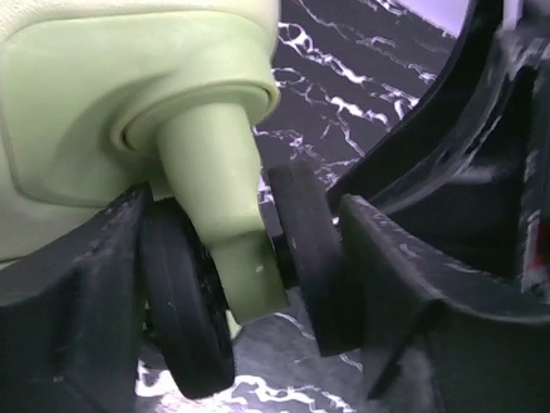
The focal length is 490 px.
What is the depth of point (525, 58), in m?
0.123
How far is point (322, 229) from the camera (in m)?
0.119
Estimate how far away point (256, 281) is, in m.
0.116
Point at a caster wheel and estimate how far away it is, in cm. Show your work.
Pixel: (191, 335)
Edge pixels: (170, 200), (201, 398)
Apparent size = sqrt((201 - 170)**2 + (398 - 200)**2) = 200 px
True size ~ 4.4 cm
Depth = focal length * true size / apparent size = 490 * 4.4 / 200 = 10.8 cm
